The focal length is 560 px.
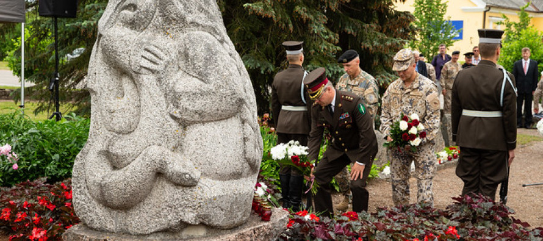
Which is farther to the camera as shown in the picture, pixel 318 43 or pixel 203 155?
pixel 318 43

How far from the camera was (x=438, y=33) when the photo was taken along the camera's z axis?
782 inches

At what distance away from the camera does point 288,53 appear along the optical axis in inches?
295

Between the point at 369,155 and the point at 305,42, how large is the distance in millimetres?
5290

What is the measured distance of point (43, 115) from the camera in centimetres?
1720

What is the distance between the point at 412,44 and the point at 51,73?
12003mm

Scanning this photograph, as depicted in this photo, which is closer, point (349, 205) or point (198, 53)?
point (198, 53)

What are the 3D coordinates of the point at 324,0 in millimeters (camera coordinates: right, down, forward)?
(1010, -2288, 10648)

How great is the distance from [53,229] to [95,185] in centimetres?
149

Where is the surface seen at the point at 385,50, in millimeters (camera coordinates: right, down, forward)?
(2257, -1379, 11039)

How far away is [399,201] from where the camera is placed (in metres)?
6.59

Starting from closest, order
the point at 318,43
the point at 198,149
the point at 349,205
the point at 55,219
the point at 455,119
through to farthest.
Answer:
the point at 198,149, the point at 55,219, the point at 455,119, the point at 349,205, the point at 318,43

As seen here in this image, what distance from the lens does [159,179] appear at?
12.4 ft

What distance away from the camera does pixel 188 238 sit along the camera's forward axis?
12.7 ft

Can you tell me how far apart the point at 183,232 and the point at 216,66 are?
118cm

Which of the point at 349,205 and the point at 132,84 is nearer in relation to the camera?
the point at 132,84

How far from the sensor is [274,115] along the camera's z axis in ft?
25.6

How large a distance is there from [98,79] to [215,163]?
1.04 m

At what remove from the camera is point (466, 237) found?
449 centimetres

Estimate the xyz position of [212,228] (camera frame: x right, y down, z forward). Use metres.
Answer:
(-0.42, 0.76, 3.92)

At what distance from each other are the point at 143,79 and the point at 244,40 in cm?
718

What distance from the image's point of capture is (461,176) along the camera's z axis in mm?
6285

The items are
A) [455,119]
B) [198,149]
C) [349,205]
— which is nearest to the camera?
[198,149]
